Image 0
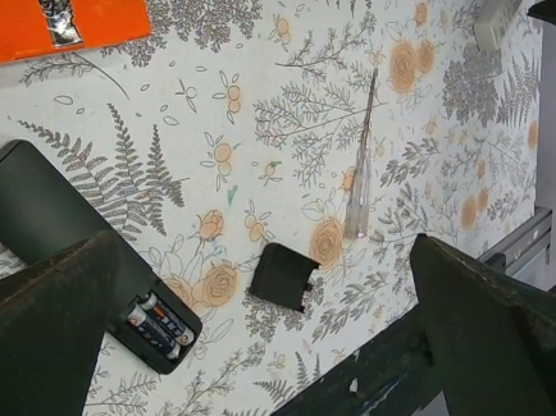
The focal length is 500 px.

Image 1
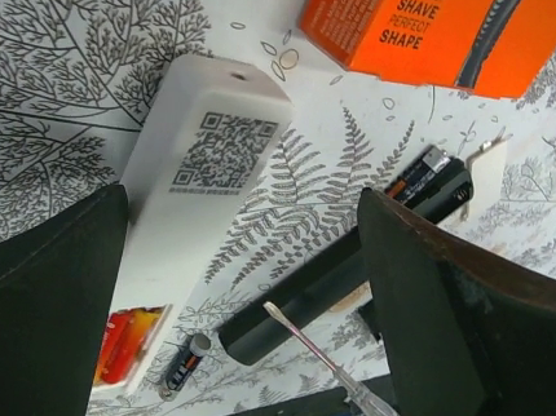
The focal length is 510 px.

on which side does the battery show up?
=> left
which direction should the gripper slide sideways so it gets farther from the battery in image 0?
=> right
